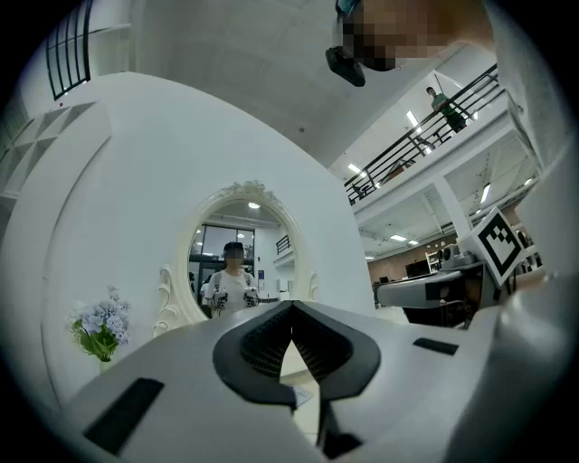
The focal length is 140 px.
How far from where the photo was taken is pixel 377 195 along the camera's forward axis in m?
2.389

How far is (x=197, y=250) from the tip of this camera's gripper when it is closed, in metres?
0.492

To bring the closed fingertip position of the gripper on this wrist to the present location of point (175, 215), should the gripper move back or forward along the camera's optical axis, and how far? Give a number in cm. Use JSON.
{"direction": "forward", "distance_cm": 31.2}

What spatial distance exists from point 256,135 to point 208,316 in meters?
1.097

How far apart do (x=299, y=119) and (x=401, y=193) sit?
3.037 m

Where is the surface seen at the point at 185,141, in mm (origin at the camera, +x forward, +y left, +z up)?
(538, 551, 481)

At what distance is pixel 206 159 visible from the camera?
1.861ft

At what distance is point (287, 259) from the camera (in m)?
0.635

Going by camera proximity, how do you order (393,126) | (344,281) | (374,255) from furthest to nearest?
(374,255) → (393,126) → (344,281)

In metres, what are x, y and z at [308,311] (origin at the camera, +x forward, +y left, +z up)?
(0.083, -0.012, -0.053)

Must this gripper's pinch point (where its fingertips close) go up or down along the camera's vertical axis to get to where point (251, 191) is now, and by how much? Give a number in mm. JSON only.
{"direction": "up", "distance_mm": 245}

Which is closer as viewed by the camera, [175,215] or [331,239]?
[175,215]

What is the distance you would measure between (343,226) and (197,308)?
96.4 cm

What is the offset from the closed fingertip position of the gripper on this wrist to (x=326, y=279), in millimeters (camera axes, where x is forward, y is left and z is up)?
(555, -180, -192)

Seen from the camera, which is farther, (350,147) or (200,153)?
(350,147)

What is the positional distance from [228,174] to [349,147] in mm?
4040

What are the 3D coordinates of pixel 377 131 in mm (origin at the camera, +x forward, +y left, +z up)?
(2744, -2329, 2661)

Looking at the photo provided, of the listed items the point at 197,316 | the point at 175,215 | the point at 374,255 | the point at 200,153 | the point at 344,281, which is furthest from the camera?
the point at 374,255

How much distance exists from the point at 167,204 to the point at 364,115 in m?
4.201

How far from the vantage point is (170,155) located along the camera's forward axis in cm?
48.1

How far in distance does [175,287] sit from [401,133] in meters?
4.924

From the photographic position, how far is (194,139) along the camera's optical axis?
570 millimetres

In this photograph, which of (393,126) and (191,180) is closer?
(191,180)

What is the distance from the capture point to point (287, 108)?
2702 mm

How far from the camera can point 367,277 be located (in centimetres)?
91.2

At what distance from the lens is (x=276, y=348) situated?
0.076m

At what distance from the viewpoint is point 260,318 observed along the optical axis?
73 mm
